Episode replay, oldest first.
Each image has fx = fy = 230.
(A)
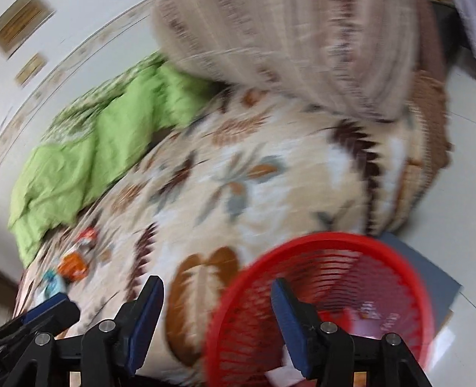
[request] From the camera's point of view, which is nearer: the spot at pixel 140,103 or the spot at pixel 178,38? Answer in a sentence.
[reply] In this photo, of the spot at pixel 140,103 and the spot at pixel 178,38, the one closer to the camera is the spot at pixel 178,38.
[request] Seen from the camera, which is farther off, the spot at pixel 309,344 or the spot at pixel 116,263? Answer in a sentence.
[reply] In this photo, of the spot at pixel 309,344 and the spot at pixel 116,263, the more distant one is the spot at pixel 116,263.
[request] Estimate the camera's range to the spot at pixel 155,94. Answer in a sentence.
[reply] The distance from the camera to the spot at pixel 155,94 is 29.3 in.
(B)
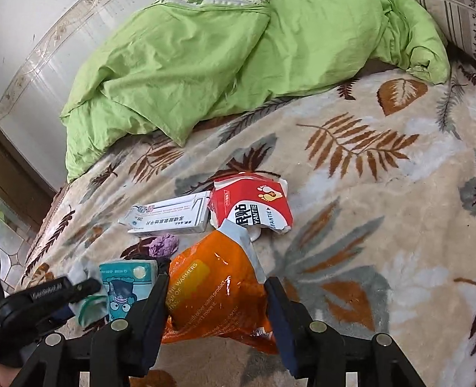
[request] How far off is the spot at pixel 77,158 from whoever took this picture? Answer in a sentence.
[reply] The camera sees the spot at pixel 77,158 at a depth of 21.4 in.
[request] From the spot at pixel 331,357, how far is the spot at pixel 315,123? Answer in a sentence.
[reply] Measured in 3D, the distance from the spot at pixel 331,357 to the spot at pixel 315,123 is 12.6 in.
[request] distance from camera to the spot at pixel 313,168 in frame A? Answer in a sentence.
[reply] The depth of the spot at pixel 313,168 in frame A is 12.0 in.
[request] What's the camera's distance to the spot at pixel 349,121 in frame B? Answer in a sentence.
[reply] The spot at pixel 349,121 in frame B is at a depth of 11.7 in.
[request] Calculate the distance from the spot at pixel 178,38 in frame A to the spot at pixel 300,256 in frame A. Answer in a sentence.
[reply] The 3D distance between the spot at pixel 178,38 in frame A and the spot at pixel 300,256 in frame A comes to 26.0 in.
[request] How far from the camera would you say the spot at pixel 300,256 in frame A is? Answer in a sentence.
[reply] Judging by eye, the spot at pixel 300,256 in frame A is 9.2 in from the camera.
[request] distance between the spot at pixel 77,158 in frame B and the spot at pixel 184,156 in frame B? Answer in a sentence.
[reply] The Euclidean distance from the spot at pixel 77,158 in frame B to the spot at pixel 184,156 in frame B measures 15.7 in.
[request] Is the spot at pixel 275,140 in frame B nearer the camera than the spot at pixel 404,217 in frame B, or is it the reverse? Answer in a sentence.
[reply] Looking at the spot at pixel 275,140 in frame B and the spot at pixel 404,217 in frame B, what sits nearer the lens is the spot at pixel 404,217 in frame B.
